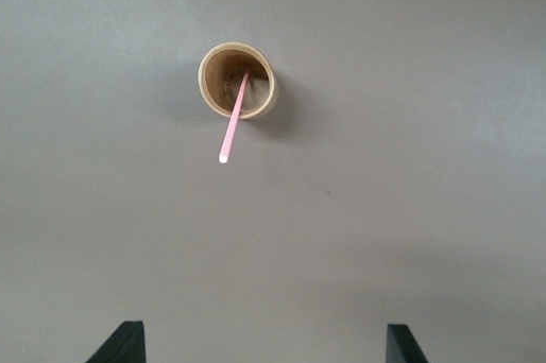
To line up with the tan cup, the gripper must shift left.
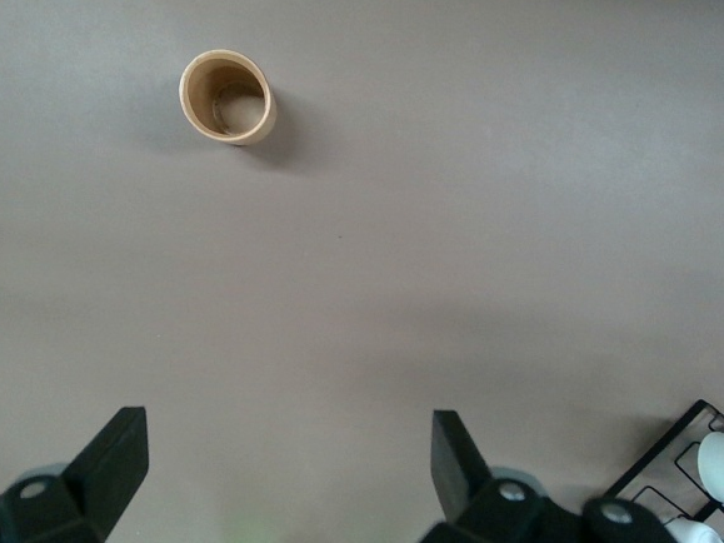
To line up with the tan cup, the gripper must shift left.
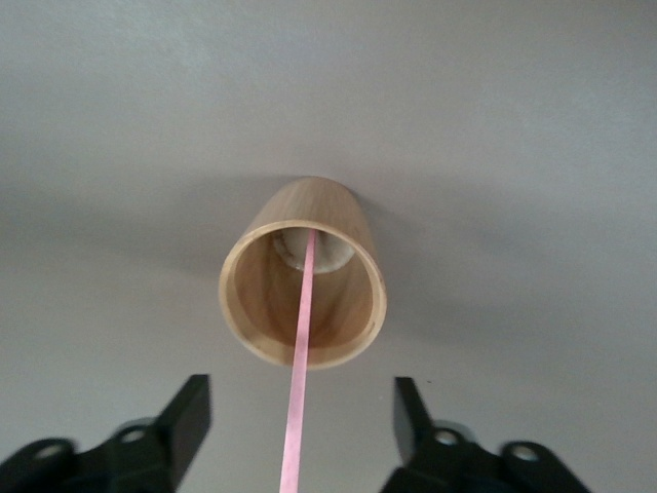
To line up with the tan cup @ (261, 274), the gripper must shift left.
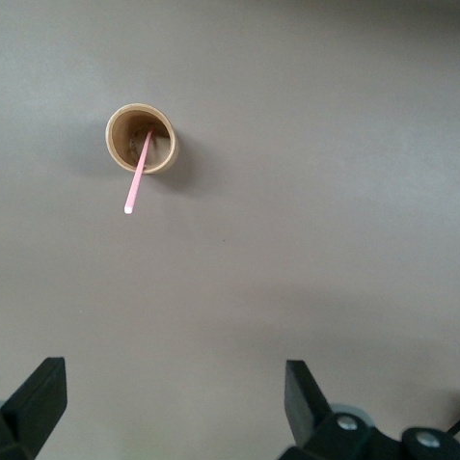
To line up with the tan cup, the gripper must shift left.
